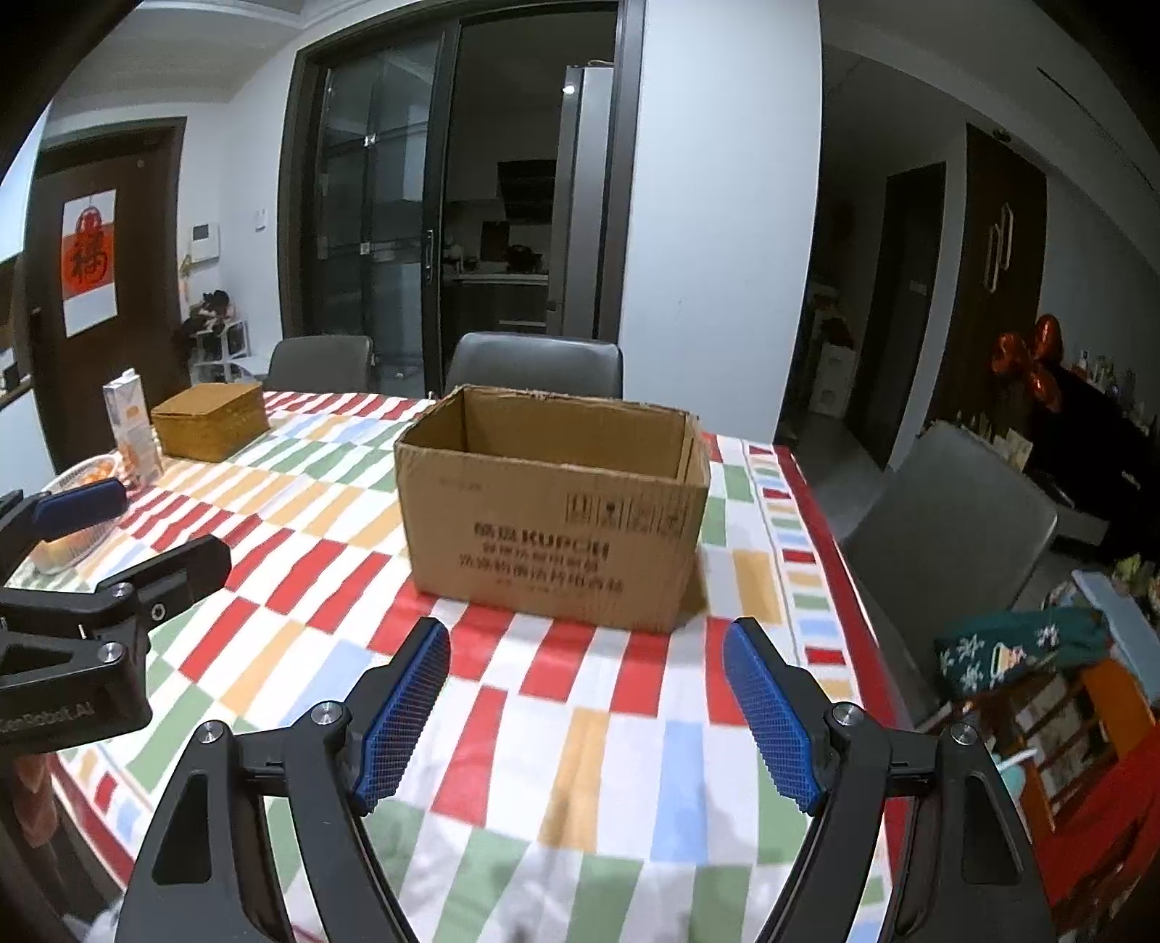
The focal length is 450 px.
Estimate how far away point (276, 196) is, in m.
1.297
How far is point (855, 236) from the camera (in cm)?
269.6
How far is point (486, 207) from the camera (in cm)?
321.8
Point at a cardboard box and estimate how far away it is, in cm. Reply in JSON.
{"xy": [537, 502], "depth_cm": 31.1}
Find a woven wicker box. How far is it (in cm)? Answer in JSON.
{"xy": [207, 421], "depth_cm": 53.6}
